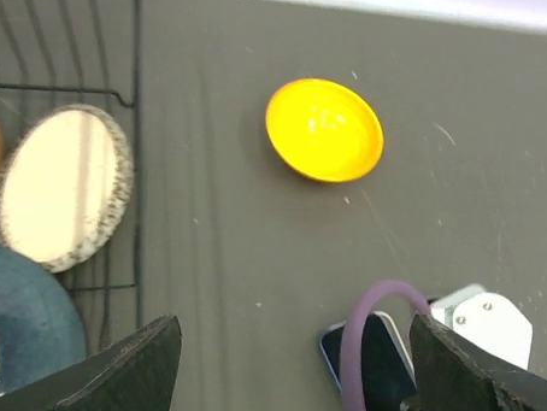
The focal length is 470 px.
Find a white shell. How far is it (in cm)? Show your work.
Location: (63, 187)
Endpoints: (24, 255), (110, 115)
Apparent span = sqrt((110 - 24)**2 + (255 - 115)**2) = 164 px
Actual span ~ 15.3 cm
Depth = focal length * actual span / apparent span = 470 * 15.3 / 164 = 43.8 cm
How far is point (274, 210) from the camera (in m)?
0.503
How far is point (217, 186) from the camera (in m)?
0.498
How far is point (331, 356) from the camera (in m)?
0.438
